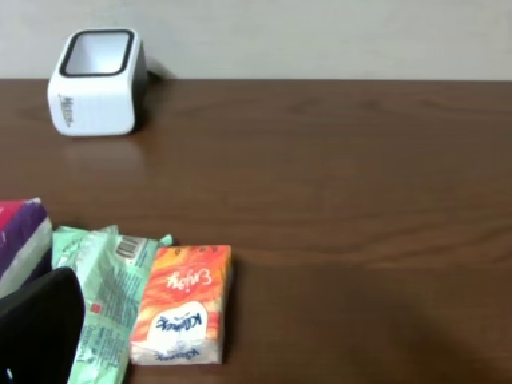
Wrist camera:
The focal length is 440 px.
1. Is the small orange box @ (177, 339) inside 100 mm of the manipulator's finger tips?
no
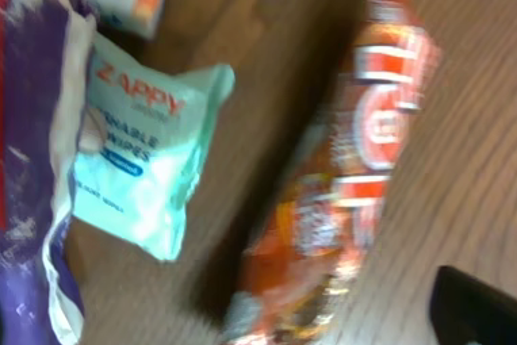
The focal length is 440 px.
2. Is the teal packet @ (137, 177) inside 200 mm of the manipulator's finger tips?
yes
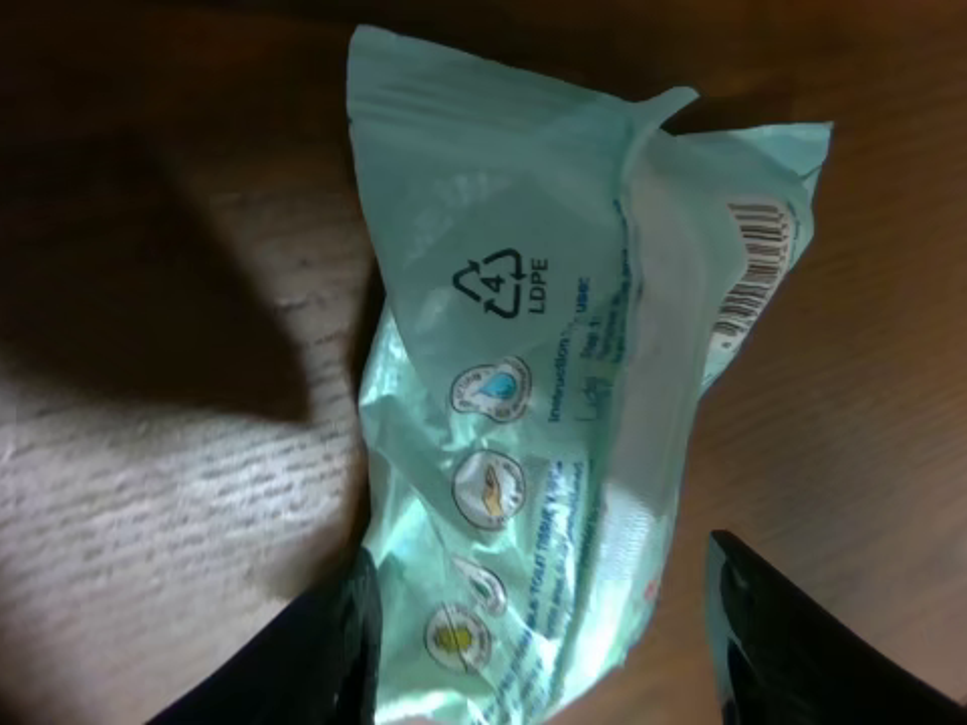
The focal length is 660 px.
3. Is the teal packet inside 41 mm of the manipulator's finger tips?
no
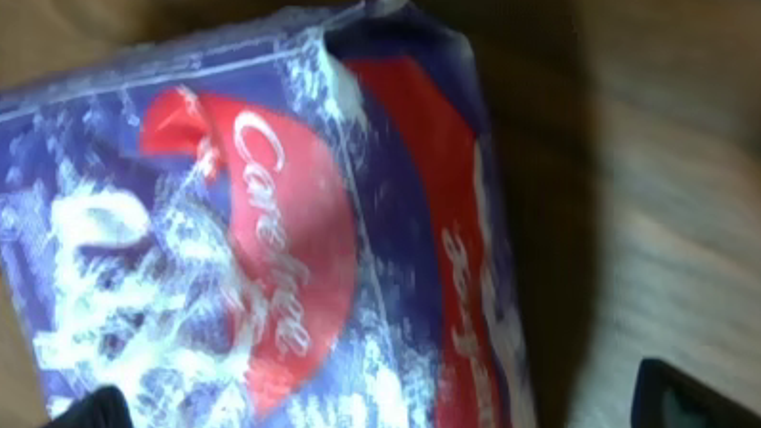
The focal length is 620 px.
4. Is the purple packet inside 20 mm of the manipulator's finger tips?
no
